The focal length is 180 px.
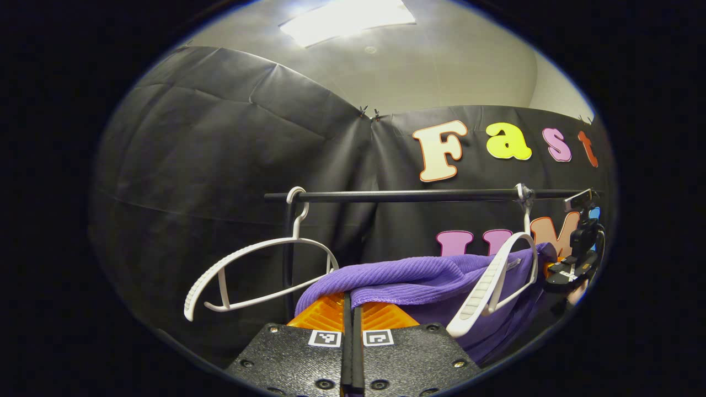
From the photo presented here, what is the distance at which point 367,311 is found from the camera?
0.093 meters

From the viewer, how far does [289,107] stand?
1.735 ft

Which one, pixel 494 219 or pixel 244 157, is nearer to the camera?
pixel 244 157

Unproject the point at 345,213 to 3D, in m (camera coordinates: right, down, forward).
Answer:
(-0.030, 0.052, 0.679)

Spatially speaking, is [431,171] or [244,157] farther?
[431,171]

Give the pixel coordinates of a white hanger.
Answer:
[496, 281]

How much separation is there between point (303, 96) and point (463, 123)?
0.761 metres

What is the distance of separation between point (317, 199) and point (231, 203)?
0.267 meters

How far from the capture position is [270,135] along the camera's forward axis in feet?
1.521

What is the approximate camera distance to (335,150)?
706mm

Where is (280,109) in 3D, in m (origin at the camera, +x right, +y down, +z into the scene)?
(-0.251, -0.360, 0.494)

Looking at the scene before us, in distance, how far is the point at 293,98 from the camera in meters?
0.543

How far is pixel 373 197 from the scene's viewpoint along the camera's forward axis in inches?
9.19

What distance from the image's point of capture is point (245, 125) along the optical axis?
15.42 inches

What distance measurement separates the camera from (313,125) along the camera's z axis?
623 mm

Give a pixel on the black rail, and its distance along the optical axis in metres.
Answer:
(414, 195), 0.218 metres

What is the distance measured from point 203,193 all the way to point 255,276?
28.4 cm

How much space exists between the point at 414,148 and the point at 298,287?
83.6cm

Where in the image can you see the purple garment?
[408,278]

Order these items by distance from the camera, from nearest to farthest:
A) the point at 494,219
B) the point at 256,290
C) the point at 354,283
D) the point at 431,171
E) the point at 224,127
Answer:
the point at 354,283
the point at 224,127
the point at 256,290
the point at 494,219
the point at 431,171
